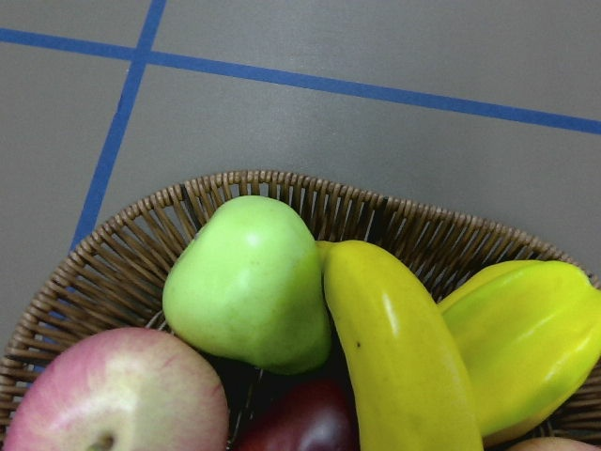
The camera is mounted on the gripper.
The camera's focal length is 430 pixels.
Compute the depth of pixel (141, 432) in camera coordinates. No need to be exact.
153 millimetres.
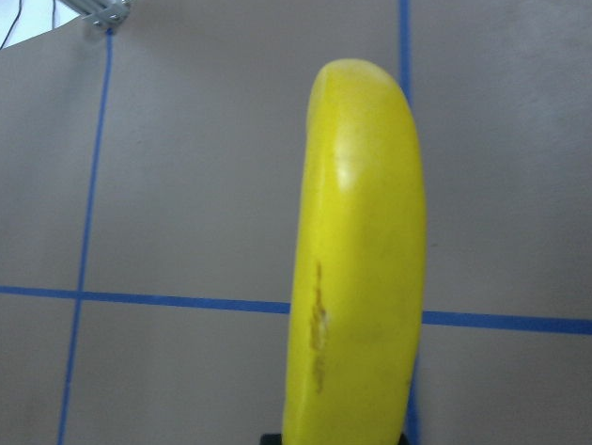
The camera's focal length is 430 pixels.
Compute the depth of pixel (39, 276) in camera coordinates. No need to be exact.
590 millimetres.
